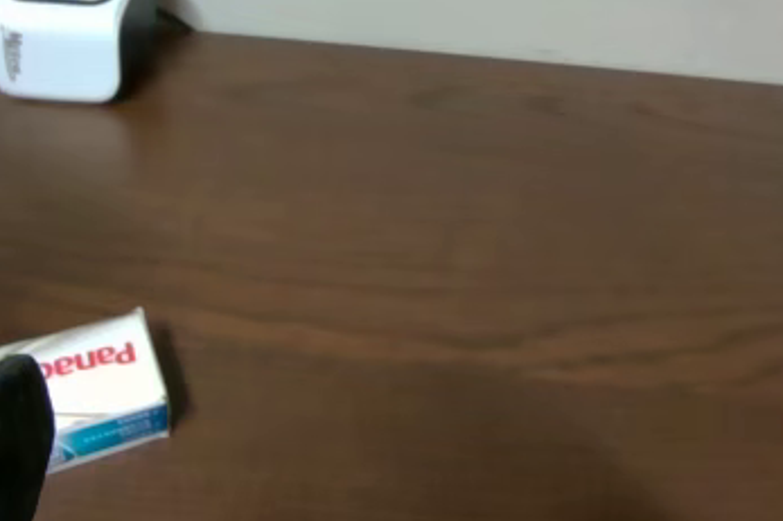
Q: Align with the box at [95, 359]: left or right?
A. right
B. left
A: B
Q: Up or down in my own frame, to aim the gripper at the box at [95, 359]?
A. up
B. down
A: B
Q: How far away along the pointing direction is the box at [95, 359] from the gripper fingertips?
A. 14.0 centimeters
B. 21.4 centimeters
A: A
